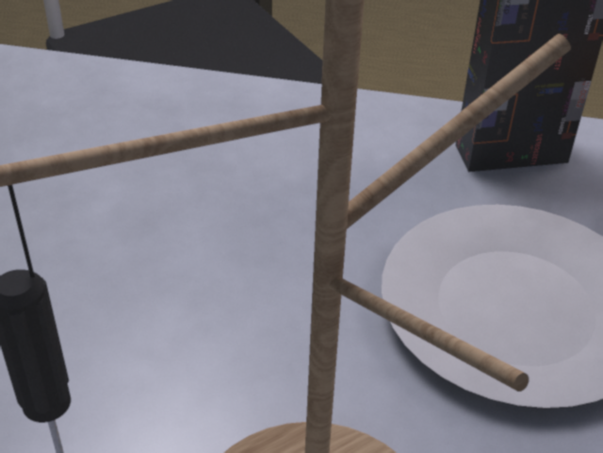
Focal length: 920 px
Tell me by how much the spot at (308, 423) is farther from the camera than the screwdriver located at (33, 349). [inches] -> 5.9 in
Tell me by how much the plate located at (506, 299) is farther from the camera than the spot at (6, 177). [inches] -> 16.4 in
Tell me by how much the spot at (468, 45) is farther from the camera than the spot at (235, 256). [inches] -> 77.4 in
